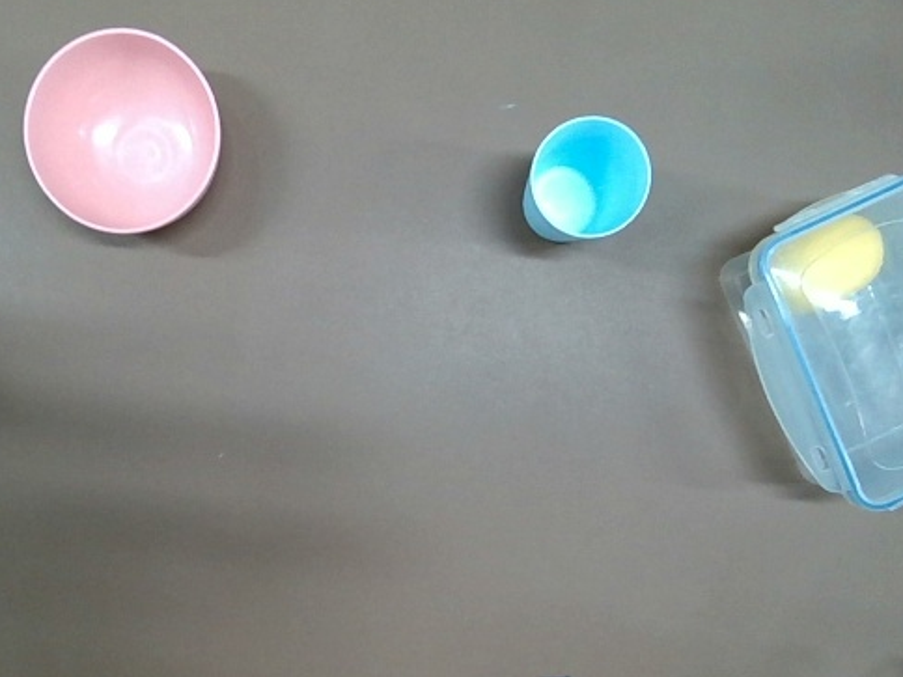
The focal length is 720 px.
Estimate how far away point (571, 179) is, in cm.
53.4
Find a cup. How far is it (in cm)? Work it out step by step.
Location: (592, 172)
Edge pixels: (586, 118), (586, 239)
Apparent size = 239 - 118 = 121 px
Real size ≈ 8.4 cm
Distance = focal length · real size / apparent size = 720 · 8.4 / 121 = 50.0 cm
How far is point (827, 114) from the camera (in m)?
0.53
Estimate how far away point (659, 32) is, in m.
0.53
